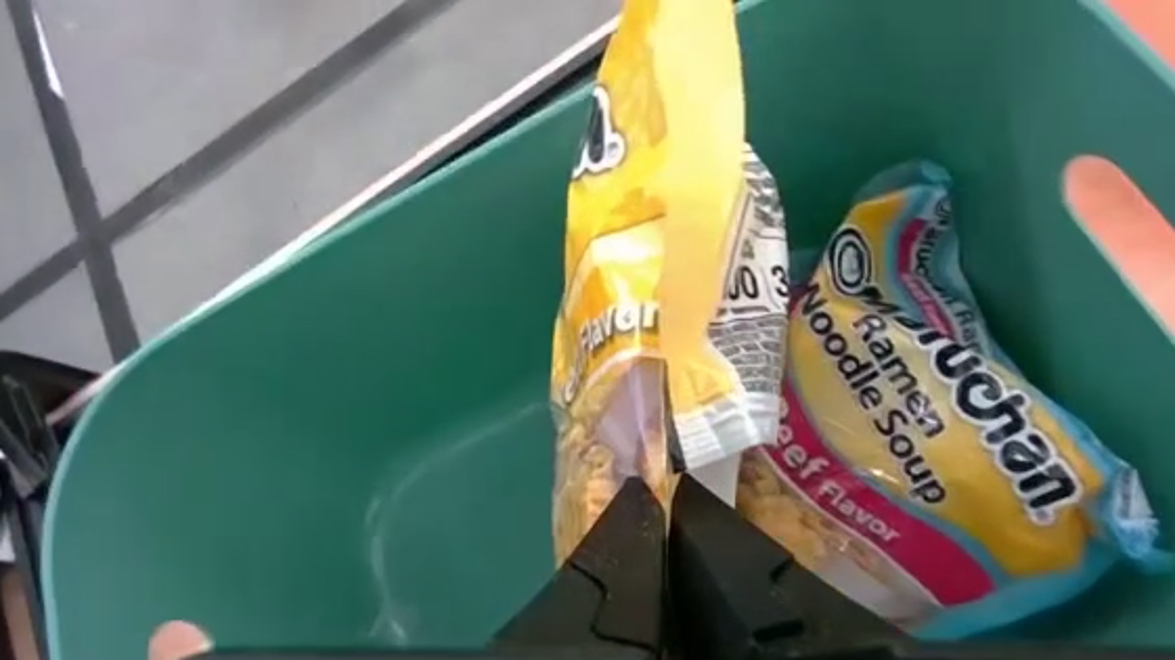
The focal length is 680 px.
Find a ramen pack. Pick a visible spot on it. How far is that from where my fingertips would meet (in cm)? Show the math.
Where the fingertips would meet: at (652, 502), depth ≈ 11.0 cm
Ramen pack: at (935, 489), depth ≈ 18.0 cm
Forward = object depth - fingertip depth = 18.0 - 11.0 = 7.0 cm
Right of the fingertips ≈ 8.2 cm
Down from the fingertips ≈ 0.9 cm
Straight-line distance = √(forward² + right² + down²) = √(7.0² + 8.2² + 0.9²) = 10.8 cm
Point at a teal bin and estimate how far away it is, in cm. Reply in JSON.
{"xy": [298, 506], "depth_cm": 23.8}
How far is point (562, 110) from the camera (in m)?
0.162
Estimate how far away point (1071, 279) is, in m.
0.177
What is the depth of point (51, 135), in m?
1.709
